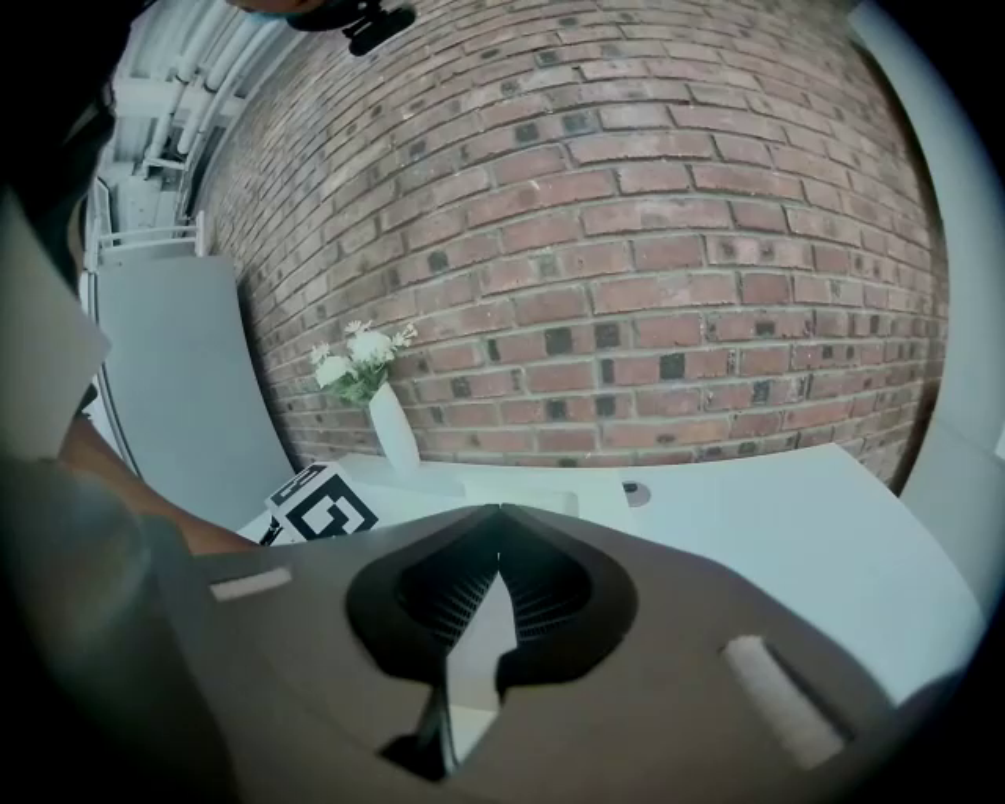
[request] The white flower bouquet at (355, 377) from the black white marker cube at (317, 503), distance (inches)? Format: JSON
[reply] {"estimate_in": 11.2}
